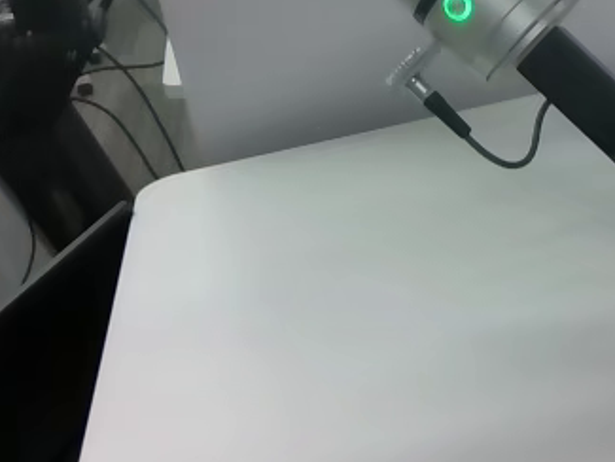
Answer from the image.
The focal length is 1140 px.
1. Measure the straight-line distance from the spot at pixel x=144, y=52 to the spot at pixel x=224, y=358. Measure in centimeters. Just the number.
147.9
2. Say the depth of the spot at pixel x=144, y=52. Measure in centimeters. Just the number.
199.5
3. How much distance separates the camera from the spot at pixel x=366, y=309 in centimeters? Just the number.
59.5
